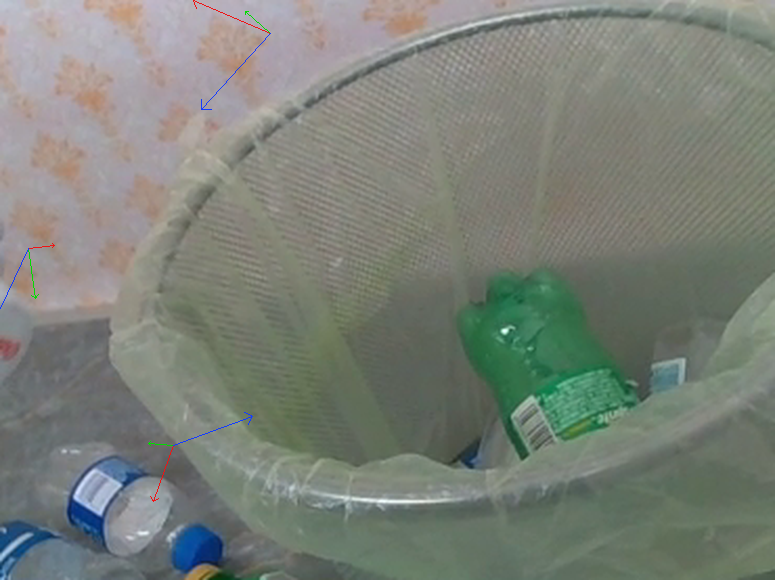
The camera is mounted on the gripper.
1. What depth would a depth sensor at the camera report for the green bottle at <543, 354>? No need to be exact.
38 centimeters.
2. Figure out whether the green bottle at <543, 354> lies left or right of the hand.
Right.
